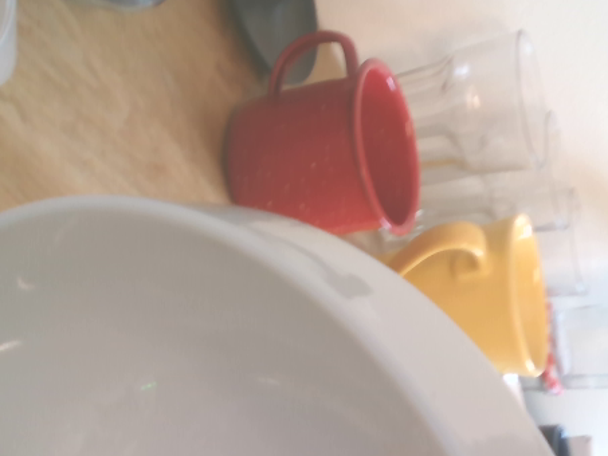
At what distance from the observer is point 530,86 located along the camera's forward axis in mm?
487

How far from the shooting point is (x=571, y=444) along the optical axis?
2.135 ft

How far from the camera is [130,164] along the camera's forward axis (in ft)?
1.123

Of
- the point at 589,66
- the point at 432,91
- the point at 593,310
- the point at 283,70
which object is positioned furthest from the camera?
the point at 593,310

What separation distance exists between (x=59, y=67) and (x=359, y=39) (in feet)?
0.952

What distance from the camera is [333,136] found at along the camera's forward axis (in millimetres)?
377

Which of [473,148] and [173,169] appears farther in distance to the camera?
[473,148]

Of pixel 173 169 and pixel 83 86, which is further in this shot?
pixel 173 169

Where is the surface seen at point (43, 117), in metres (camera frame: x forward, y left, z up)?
(0.301, 0.094, 0.040)

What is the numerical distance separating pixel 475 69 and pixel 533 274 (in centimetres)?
14.7

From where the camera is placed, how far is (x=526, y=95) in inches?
18.51

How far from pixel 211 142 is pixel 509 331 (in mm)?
203

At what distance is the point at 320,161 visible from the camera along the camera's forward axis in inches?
15.02

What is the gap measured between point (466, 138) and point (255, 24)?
14.1cm

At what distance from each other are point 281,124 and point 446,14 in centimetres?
20.3

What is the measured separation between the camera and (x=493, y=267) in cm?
47.1

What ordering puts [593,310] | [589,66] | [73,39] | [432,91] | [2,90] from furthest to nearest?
1. [593,310]
2. [589,66]
3. [432,91]
4. [73,39]
5. [2,90]

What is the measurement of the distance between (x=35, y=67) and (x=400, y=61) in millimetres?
315

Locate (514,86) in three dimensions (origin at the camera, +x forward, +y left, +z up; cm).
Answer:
(45.9, -11.9, 8.0)

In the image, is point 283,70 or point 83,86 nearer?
point 83,86

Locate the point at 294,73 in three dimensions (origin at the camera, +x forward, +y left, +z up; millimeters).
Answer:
(473, 5, 90)

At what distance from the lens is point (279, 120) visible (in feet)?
1.300

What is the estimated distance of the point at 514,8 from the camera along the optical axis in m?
0.533
